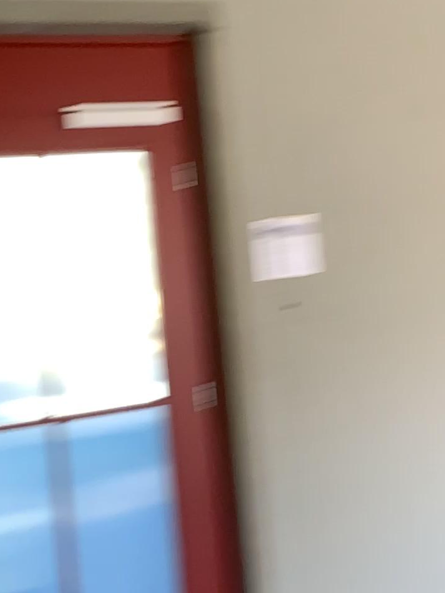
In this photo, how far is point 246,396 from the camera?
3.49 m

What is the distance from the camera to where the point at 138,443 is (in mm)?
3435

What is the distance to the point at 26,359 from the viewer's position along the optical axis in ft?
10.8

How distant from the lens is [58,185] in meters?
3.33

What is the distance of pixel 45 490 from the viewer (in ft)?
10.9

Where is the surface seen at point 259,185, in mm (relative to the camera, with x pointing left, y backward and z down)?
(-133, -3514, -389)

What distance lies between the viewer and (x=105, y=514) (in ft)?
11.2

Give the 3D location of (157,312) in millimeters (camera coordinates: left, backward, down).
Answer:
(225, -3454, 55)

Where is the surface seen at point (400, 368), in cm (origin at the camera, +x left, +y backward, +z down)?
(-66, -371, 27)

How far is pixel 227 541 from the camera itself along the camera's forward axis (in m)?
3.55

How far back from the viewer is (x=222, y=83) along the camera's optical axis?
3.46 meters

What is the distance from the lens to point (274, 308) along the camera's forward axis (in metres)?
3.53
